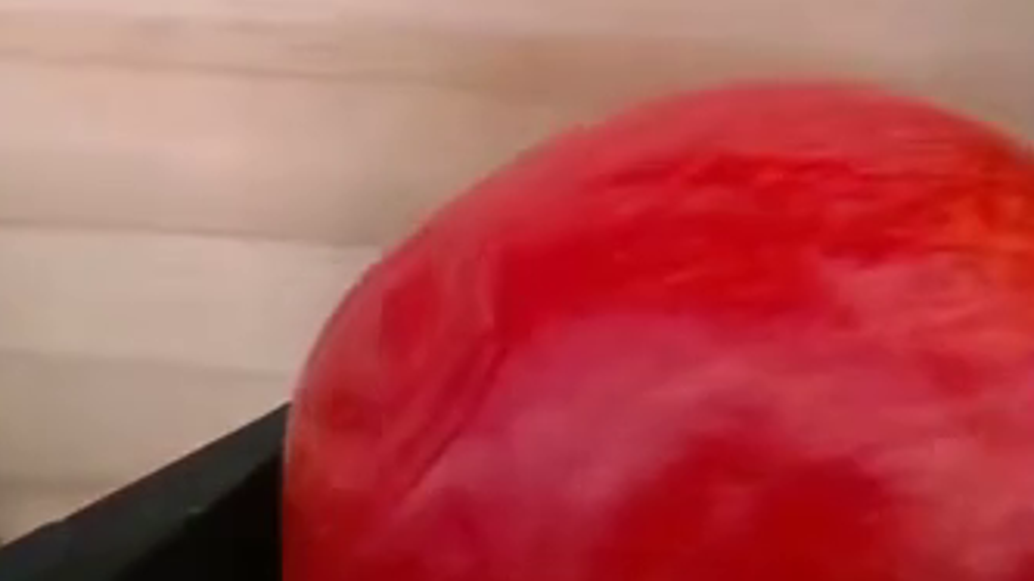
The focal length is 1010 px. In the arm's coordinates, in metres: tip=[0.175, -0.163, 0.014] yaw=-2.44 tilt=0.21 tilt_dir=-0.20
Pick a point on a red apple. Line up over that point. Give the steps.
Red apple: at (771, 473)
Going straight down, the gripper lands at: (717, 426)
Error right in the picture ≈ 0.004 m
Error up in the picture ≈ 0.015 m, after correcting for the viewing angle (in raw pixels, the point is below the landing spot)
Picture right, in the arm's axes = (cos(yaw), sin(yaw)) = (cos(-2.44), sin(-2.44)) = (-0.764, -0.645)
Picture up, in the arm's axes = (-sin(yaw), cos(yaw)) = (0.645, -0.764)
Move = error right × picture right + error up × picture up = 0.004 × (-0.764, -0.645) + 0.015 × (0.645, -0.764) = (0.007, -0.014) m
New position = tip + move = (0.175, -0.163) + (0.007, -0.014) = (0.182, -0.177) m
Length of the move = √(0.007² + (-0.014)²) = 0.016 m
Lined up to begin with (within 0.02 m)? 0.016 < 0.02, so yes
